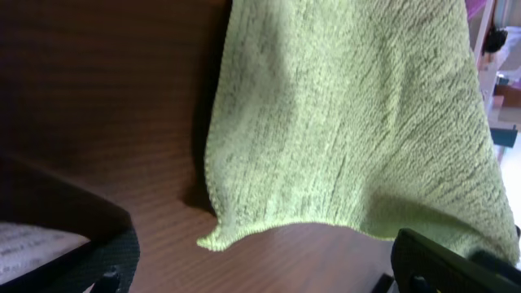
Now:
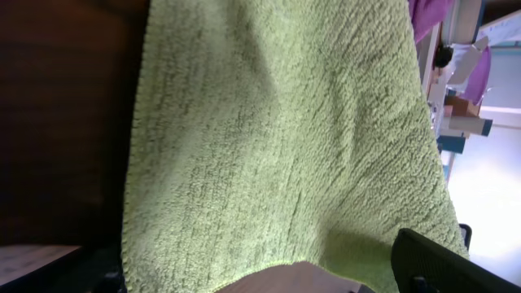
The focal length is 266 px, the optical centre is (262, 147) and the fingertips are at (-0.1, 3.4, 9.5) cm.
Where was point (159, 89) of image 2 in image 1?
[239, 46]
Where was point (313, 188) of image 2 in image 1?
[357, 153]
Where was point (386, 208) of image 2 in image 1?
[429, 169]
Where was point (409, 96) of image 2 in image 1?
[457, 57]
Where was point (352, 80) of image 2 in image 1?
[402, 44]
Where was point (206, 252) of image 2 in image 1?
[264, 188]
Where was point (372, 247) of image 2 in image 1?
[412, 211]
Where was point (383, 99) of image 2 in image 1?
[432, 61]
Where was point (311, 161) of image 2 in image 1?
[356, 126]
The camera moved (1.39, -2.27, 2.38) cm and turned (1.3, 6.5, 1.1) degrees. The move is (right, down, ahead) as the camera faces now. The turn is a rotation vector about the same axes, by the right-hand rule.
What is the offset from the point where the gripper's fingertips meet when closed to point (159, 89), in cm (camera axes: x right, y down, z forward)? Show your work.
In image 1: (239, 46)
Lens distortion: small
Without the rotation = (239, 46) rotated by (-1.3, -6.5, -1.1) degrees = (207, 52)
Disparity in x = 207 - 159 = 48 px
Pixels from centre = 207 - 262 = -55 px
Depth = (focal length · move right - pixels from centre · move ahead) / disparity = (266 · 1.39 - (-55) · 2.38) / 48 = (369.74 - (-130.9)) / 48 = 500.64 / 48 = 10.4 cm
Right of the camera = (x - centre x) · depth / focal length = (159 - 262) · 10.4 / 266 = -4.0 cm
Down from the camera = (y - centre y) · depth / focal length = (89 - 147) · 10.4 / 266 = -2.3 cm
From the fingertips = (right, down, depth) - fingertips = (-4.0, -2.3, 10.4) - (-0.1, 3.4, 9.5) = (-3.9, -5.7, 0.9) cm
Would closing now pinch that exact spot? no
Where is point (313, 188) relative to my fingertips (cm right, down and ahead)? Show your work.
In image 1: (357, 153)
Lens distortion: small
Without the rotation = (357, 153) rotated by (-1.3, -6.5, -1.1) degrees = (324, 157)
Disparity in y = 157 - 188 = -31 px
Pixels from centre = 157 - 147 = 10 px
Depth = (focal length · move down - pixels from centre · move ahead) / disparity = (266 · (-2.27) - 10 · 2.38) / (-31) = (-603.82 - 23.8) / (-31) = -627.62 / (-31) = 20.2 cm
Right of the camera = (x - centre x) · depth / focal length = (313 - 262) · 20.2 / 266 = 3.9 cm
Down from the camera = (y - centre y) · depth / focal length = (188 - 147) · 20.2 / 266 = 3.1 cm
From the fingertips = (right, down, depth) - fingertips = (3.9, 3.1, 20.2) - (-0.1, 3.4, 9.5) = (4.0, -0.3, 10.7) cm
Would closing now pinch that exact spot? no
